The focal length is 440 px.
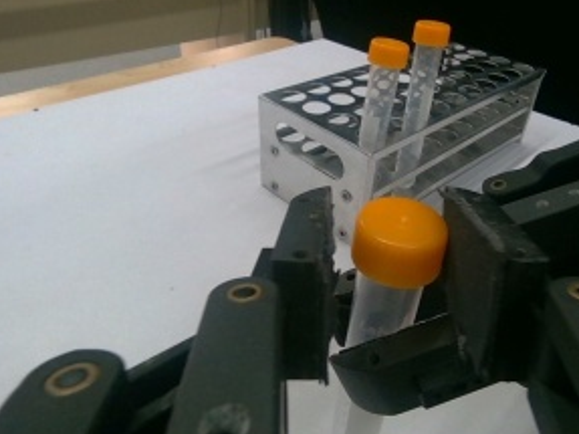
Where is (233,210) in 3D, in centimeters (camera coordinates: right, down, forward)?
(-3.9, -0.4, 32.1)

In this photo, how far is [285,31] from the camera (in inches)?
59.21

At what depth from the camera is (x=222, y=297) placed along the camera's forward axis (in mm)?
72

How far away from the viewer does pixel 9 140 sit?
1.296 ft

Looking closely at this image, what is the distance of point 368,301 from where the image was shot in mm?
102

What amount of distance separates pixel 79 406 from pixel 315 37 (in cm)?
165.7

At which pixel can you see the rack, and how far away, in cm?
(319, 128), 26.7 cm

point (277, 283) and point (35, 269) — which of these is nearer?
point (277, 283)

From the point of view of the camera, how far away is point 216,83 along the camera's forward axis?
0.503m

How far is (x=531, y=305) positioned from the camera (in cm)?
7.1

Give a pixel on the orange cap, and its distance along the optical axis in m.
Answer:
[400,241], 0.094 m

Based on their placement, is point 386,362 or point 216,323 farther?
point 386,362

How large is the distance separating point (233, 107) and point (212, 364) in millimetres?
420

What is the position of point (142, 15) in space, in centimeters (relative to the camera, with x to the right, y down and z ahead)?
(-49.3, -68.4, 154.9)

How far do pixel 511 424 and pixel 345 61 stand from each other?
1.623ft

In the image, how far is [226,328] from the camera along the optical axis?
6.4 cm

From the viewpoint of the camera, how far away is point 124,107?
45.0 cm

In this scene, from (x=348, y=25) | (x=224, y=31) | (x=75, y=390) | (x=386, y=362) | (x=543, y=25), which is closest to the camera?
(x=75, y=390)

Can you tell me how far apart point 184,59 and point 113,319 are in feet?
1.514
